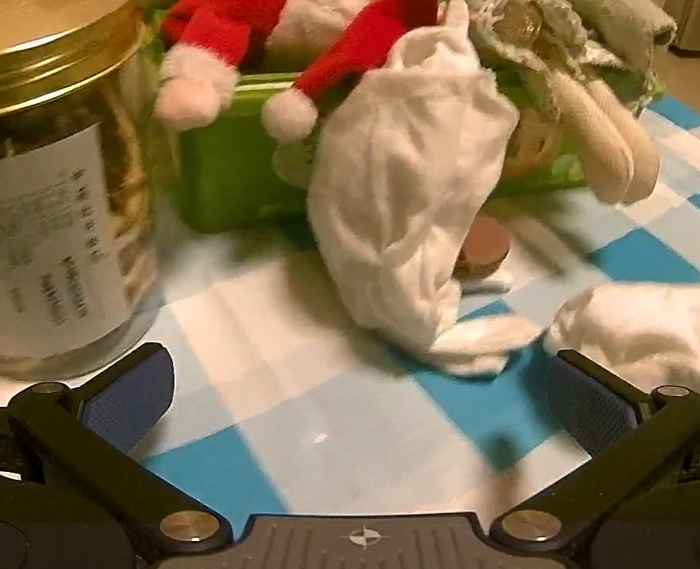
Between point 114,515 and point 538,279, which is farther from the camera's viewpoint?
point 538,279

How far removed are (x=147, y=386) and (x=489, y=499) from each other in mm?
97

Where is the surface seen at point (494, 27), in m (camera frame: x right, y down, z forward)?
(0.053, -0.093, 0.192)

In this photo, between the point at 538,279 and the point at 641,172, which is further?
the point at 538,279

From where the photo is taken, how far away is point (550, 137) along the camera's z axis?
25.4 centimetres

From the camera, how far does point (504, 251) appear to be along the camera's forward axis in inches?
8.52

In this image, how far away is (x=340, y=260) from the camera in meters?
0.182

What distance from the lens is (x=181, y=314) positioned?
0.198 m

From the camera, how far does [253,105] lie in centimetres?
18.6

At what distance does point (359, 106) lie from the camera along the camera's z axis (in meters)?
0.170

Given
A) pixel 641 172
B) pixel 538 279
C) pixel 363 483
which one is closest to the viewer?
pixel 363 483

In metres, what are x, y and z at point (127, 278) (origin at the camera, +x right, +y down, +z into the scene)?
(-0.069, -0.001, 0.172)

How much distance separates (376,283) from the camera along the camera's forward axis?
174 mm

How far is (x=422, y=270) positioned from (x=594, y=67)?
0.427ft

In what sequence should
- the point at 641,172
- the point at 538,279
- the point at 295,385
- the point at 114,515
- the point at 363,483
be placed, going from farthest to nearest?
1. the point at 538,279
2. the point at 641,172
3. the point at 295,385
4. the point at 363,483
5. the point at 114,515

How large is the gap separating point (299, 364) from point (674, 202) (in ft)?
0.781

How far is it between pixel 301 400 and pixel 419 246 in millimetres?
59

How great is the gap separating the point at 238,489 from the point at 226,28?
149 mm

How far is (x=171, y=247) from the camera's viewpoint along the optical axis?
0.221 m

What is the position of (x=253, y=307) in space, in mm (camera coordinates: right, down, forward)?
(-34, 8, 203)

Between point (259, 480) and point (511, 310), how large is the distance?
113mm

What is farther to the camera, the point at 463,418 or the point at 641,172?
the point at 641,172

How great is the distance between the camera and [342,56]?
17.9 cm
